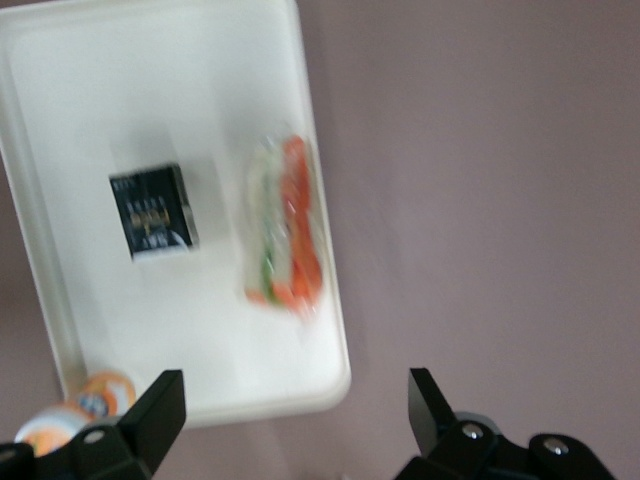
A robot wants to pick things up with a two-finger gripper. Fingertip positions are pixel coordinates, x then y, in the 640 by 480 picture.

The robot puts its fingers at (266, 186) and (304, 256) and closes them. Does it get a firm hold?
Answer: No

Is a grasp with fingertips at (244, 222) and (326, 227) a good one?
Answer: Yes

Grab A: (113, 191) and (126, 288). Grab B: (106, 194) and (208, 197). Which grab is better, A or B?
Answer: B

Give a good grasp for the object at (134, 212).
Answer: [[146, 164], [173, 257]]

